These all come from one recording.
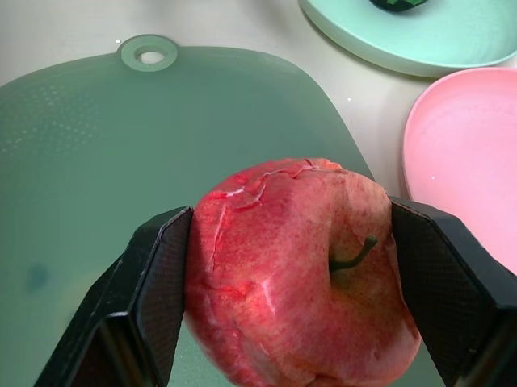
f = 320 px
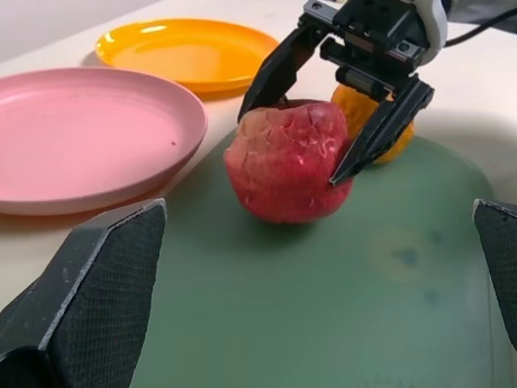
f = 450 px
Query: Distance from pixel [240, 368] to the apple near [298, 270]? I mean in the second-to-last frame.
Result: 2.6 centimeters
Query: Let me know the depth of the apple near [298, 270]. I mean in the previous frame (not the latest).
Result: 7.1 centimeters
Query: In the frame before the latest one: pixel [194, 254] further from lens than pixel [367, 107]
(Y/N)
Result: N
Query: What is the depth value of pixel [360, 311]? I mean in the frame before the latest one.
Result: 8.0 centimeters
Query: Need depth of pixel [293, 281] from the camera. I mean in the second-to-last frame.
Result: 7.0 centimeters
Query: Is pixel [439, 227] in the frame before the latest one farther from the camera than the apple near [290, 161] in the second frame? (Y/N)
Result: N
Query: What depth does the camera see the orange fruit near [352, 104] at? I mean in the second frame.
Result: 31.0 centimeters
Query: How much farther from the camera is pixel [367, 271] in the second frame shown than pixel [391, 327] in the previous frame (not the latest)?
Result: 16.6 centimeters
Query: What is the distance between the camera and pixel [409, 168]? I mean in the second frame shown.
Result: 33.5 centimeters
